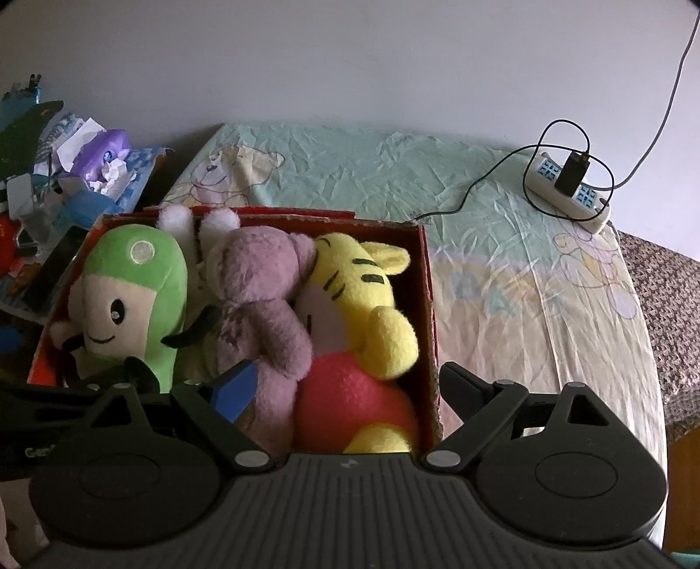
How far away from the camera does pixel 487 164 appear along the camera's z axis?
20.46 inches

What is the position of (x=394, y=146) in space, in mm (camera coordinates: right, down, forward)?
(78, -240, 532)

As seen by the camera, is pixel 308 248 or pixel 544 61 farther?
pixel 544 61

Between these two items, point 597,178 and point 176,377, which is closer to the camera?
point 176,377

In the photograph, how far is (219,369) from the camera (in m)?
0.180

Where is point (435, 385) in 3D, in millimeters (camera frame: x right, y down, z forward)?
(48, 57, 174)

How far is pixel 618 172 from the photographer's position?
0.518 m

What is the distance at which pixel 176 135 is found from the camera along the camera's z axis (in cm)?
60.3

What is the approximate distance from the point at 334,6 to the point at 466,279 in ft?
1.534

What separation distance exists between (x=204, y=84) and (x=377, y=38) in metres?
0.340

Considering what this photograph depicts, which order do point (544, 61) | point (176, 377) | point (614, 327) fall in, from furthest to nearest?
point (544, 61) → point (614, 327) → point (176, 377)

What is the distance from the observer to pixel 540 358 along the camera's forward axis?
0.318 metres

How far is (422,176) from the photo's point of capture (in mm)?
487

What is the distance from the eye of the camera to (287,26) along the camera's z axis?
0.414 meters

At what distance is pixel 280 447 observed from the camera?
178 mm

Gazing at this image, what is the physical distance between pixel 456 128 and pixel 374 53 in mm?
208

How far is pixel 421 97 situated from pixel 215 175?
1.239ft

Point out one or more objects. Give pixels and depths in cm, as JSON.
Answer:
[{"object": "mauve bear", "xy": [258, 298], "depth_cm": 18.7}, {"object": "power strip", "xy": [558, 197], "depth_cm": 45.0}, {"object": "red box", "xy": [430, 315], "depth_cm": 19.8}, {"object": "green plush", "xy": [131, 298], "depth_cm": 15.0}, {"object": "bedsheet", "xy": [502, 284], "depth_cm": 37.4}, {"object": "yellow tiger plush", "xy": [363, 306], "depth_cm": 18.8}]
